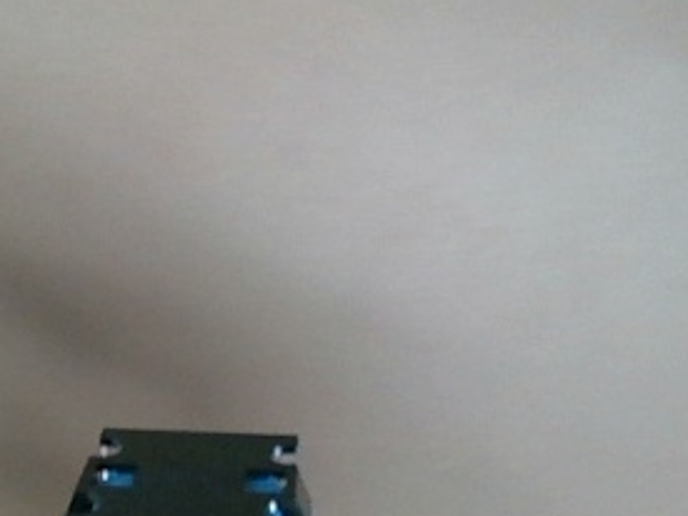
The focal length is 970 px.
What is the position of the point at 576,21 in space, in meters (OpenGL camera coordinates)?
(0.091, 0.093, -0.389)

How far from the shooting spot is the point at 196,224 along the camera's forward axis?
15.37 inches

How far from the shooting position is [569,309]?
1.292 feet

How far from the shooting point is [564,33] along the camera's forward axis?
1.278 ft

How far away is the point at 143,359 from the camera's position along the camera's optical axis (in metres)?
0.39

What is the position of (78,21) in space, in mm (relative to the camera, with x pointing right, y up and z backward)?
(-108, 96, -386)

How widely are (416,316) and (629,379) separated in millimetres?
88

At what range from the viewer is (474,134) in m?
0.39

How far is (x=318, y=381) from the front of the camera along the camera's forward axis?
0.39m

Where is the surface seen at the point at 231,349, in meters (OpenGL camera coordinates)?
(-0.046, -0.037, -0.393)

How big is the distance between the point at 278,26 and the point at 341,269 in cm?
10.1

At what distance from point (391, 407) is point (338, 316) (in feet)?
0.14

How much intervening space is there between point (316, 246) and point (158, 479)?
253mm

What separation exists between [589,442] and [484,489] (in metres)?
0.05

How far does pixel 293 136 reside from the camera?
15.34 inches

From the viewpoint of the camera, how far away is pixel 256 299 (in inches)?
15.44

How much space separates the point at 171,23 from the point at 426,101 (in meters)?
0.11

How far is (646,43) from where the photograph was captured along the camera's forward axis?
0.39 metres
